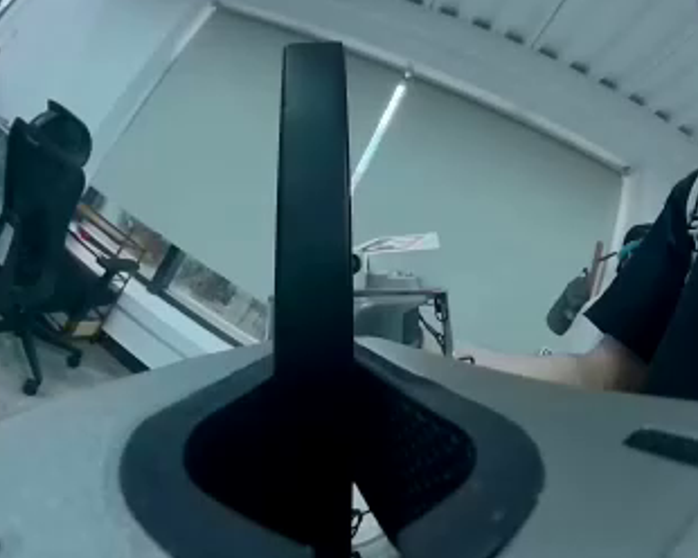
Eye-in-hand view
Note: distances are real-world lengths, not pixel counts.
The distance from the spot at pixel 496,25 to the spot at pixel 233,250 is 229 cm.
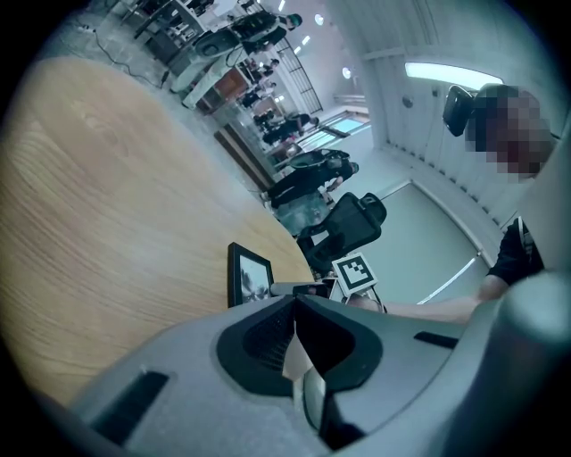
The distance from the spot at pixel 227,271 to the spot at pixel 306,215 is 184 cm.
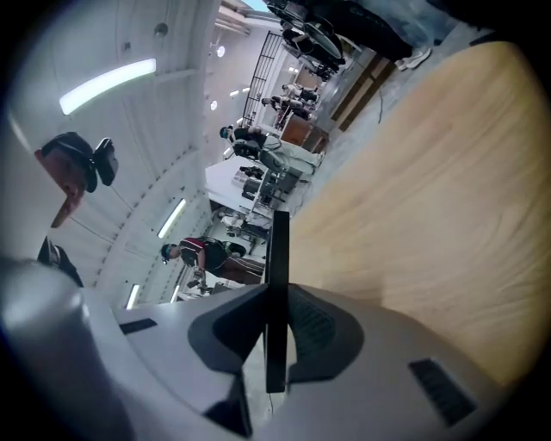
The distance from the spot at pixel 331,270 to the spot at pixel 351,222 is 9 cm.
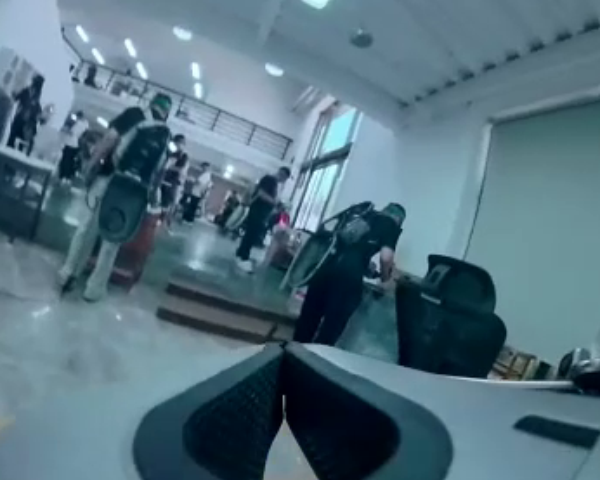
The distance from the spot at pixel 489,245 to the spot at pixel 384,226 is 96 cm.
